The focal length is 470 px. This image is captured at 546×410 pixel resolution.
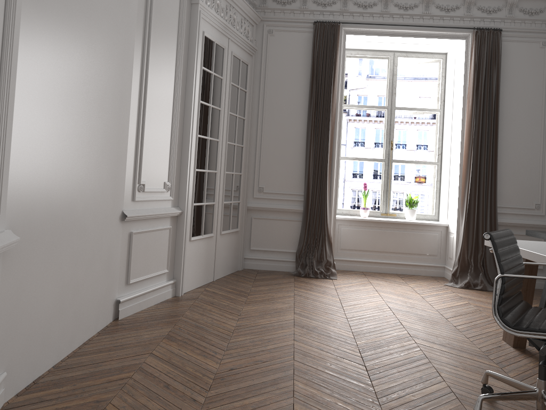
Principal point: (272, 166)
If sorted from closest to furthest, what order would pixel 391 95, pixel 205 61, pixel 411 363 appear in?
pixel 411 363
pixel 205 61
pixel 391 95

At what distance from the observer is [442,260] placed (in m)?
6.14

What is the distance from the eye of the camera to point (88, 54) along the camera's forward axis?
2.85 metres

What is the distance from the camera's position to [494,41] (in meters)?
5.75

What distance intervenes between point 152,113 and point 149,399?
7.47ft

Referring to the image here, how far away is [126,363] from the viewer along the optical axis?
2738 mm

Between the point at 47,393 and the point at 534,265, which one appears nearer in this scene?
the point at 47,393

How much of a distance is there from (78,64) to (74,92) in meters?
0.17

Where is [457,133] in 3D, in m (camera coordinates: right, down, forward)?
(2.33, -0.42, 5.97)

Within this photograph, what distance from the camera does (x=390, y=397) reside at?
250cm

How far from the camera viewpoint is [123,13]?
3378 millimetres

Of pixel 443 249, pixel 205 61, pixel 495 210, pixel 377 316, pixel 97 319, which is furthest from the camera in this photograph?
pixel 443 249

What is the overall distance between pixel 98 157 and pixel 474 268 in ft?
14.8

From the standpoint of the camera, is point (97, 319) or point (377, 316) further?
point (377, 316)

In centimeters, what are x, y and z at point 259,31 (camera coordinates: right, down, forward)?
(-17, -171, 600)

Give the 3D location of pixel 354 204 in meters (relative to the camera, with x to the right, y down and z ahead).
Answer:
(1.62, 0.76, 9.39)

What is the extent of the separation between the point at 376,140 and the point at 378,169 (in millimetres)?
575

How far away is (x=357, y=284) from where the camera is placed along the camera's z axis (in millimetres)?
5344

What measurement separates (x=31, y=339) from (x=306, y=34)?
4.68 meters

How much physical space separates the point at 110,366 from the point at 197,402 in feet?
2.18

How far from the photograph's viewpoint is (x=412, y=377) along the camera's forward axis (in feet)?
9.14

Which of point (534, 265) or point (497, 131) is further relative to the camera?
point (497, 131)

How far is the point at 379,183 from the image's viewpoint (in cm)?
937
